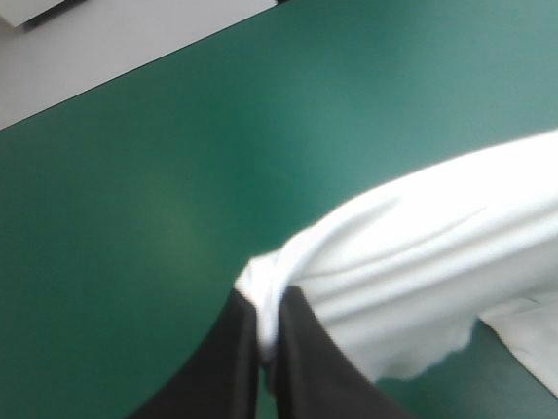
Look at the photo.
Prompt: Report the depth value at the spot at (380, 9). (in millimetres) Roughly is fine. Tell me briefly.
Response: About 530 millimeters from the camera.

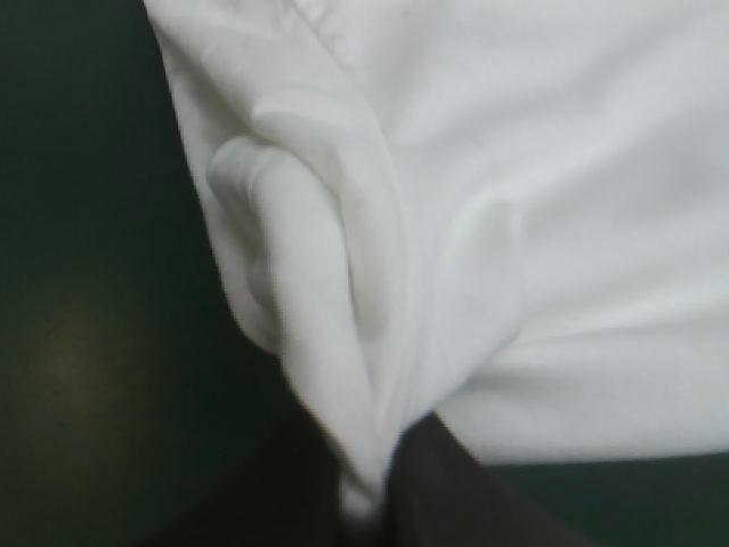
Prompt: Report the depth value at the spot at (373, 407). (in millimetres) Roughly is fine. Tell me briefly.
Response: About 98 millimeters from the camera.

